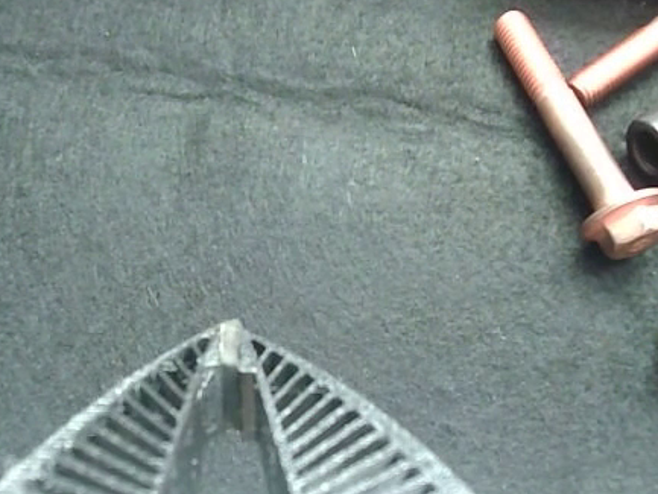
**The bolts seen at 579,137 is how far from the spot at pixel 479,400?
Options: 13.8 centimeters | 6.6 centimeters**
6.6 centimeters

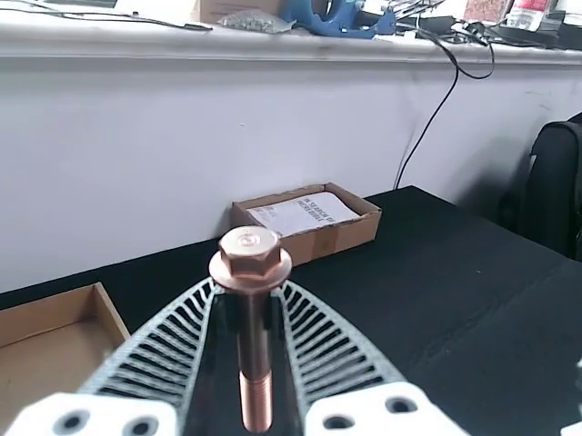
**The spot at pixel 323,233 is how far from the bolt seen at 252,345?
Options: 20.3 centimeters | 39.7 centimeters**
39.7 centimeters

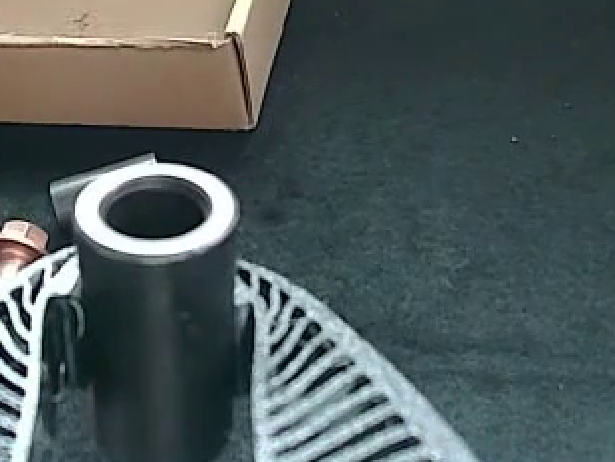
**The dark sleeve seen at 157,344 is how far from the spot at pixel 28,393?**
1.8 centimeters

